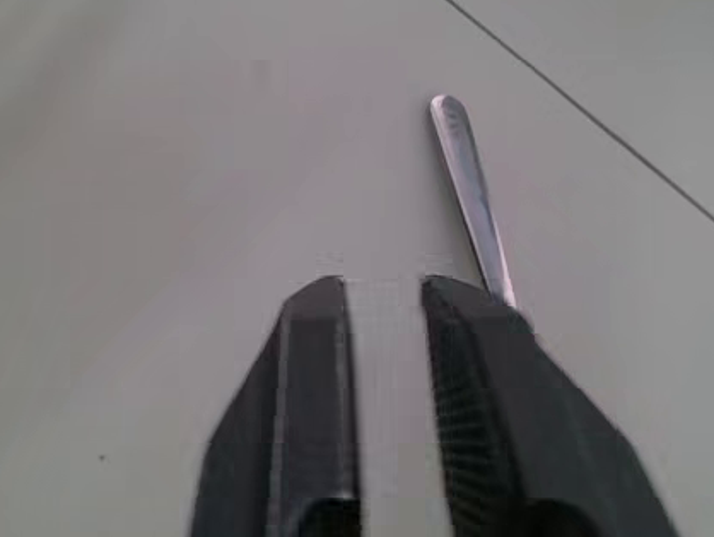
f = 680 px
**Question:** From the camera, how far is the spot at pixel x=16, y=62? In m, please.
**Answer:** About 0.154 m

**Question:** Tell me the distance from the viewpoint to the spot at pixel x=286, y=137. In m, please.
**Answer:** About 0.181 m

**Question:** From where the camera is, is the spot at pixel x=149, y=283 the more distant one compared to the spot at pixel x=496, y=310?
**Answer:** Yes

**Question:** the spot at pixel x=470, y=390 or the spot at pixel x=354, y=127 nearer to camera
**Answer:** The spot at pixel x=470, y=390

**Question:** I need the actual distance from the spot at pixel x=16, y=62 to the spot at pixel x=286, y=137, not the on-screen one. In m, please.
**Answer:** About 0.071 m

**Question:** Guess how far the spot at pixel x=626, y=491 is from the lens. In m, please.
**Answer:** About 0.064 m

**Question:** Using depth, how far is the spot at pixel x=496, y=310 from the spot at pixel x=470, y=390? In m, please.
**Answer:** About 0.013 m

